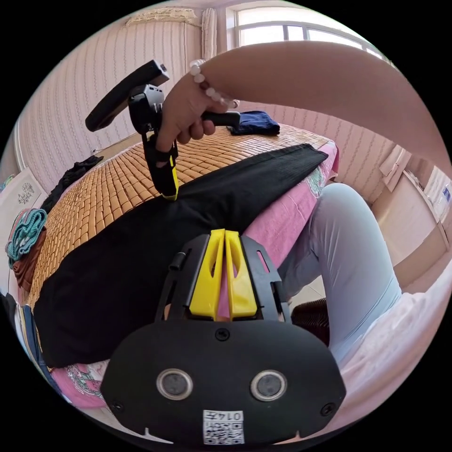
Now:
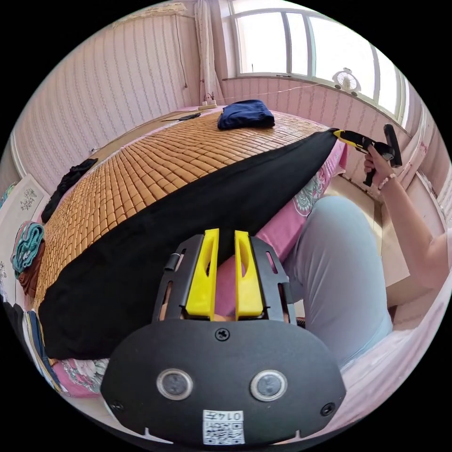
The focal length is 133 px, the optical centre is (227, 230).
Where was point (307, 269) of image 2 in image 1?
[322, 240]
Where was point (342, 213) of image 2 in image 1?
[343, 194]
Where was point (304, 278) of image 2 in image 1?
[321, 248]
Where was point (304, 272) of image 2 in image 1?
[320, 244]
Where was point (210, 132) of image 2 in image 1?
[224, 136]
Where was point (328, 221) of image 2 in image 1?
[334, 200]
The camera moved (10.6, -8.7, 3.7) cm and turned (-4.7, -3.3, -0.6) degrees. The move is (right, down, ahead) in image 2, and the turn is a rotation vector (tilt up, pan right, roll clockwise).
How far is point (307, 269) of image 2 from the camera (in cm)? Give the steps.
Same point in image 1: (322, 240)
Lens distortion: too large to triangulate
Depth ≈ 27.6 cm
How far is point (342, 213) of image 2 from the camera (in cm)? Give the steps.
Same point in image 1: (343, 194)
Lens distortion: too large to triangulate
Depth ≈ 21.6 cm
